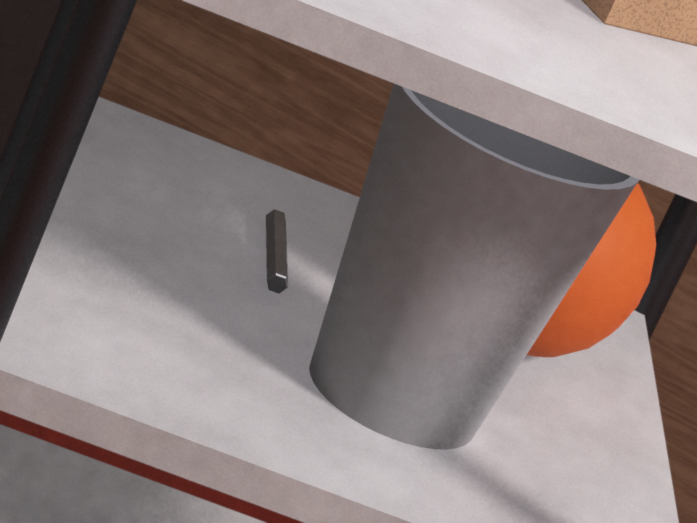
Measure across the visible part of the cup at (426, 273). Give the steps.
Real size ≈ 6.8 cm
Endpoints: (346, 242), (547, 321)
Apparent size = √((547 − 346)² + (321 − 242)²) = 216 px
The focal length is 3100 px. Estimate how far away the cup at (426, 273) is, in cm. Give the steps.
Distance = focal length × real size ÷ apparent size = 3100 × 6.8 ÷ 216 = 97.6 cm
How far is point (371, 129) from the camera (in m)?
3.688
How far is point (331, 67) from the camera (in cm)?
368.7
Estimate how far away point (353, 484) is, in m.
0.943
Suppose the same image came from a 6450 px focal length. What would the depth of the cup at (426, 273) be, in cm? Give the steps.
Distance = focal length × real size ÷ apparent size = 6450 × 6.8 ÷ 216 = 203.1 cm
